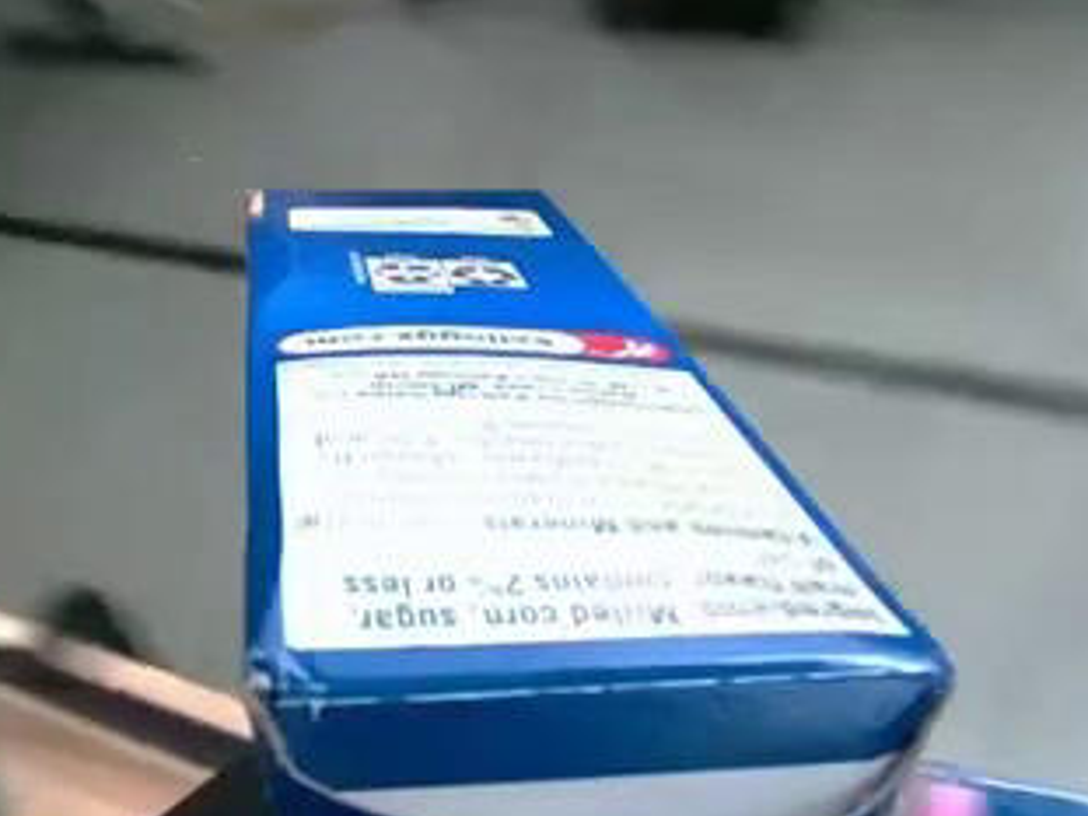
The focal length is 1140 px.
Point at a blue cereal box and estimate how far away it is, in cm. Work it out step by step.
Position in the image: (599, 677)
Endpoints: (253, 695), (942, 695)
Span in pixels = 942 - 253 = 689 px
Physical span ≈ 3.6 cm
Depth = focal length · physical span / span in pixels = 1140 · 3.6 / 689 = 6.0 cm
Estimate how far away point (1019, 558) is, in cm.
157.3
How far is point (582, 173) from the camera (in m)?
2.335
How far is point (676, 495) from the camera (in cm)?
7.3
